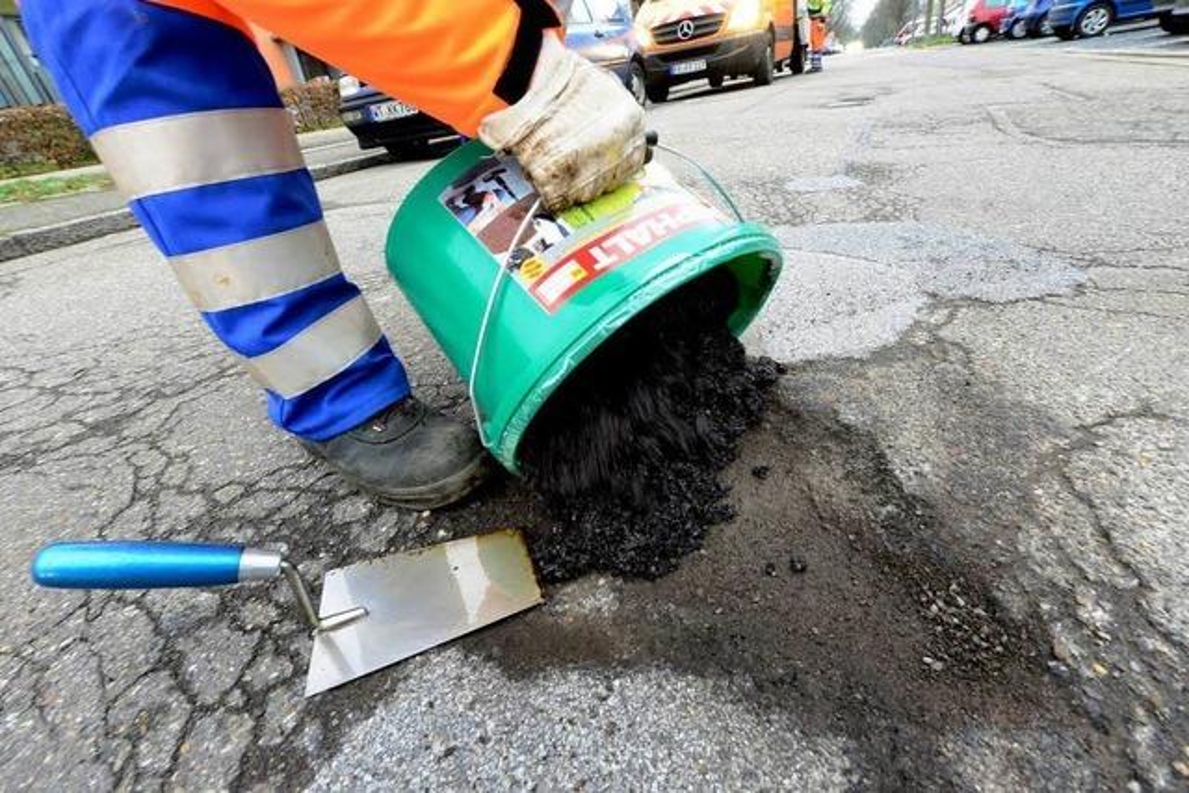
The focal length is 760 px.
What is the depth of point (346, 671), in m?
0.548
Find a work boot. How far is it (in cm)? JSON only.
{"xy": [407, 455], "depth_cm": 68.4}
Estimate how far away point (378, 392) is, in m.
0.715
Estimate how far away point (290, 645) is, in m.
0.583
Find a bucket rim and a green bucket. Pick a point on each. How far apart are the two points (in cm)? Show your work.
Bucket rim: pixel (634, 307), depth ~ 53.4 cm
Green bucket: pixel (554, 275), depth ~ 56.4 cm
Gap across the image ~ 6.4 cm
Depth gap = 56.4 - 53.4 = 3.0 cm
Distance = sqrt(gap across the image**2 + depth gap**2) = sqrt(6.4**2 + 3.0**2) = 7.1 cm
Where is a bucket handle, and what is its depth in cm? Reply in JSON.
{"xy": [504, 270], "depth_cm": 56.3}
